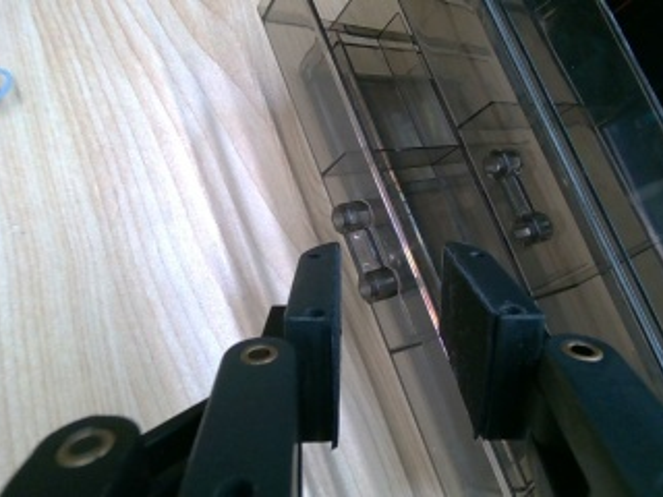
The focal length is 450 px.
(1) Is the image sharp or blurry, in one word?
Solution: blurry
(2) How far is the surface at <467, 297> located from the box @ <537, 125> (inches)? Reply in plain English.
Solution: Looks like 3.7 inches.
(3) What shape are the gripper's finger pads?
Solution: flat and roughly rectangular
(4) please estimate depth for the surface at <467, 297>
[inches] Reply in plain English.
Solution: The depth is 3.3 inches.
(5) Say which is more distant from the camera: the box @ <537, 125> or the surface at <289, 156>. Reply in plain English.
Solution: The surface at <289, 156> sits farther back.
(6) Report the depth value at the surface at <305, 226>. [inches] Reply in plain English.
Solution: 8.3 inches, roughly.
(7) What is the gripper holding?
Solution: nothing visible between its jaws
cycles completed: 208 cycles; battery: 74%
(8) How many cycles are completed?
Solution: 208 cycles
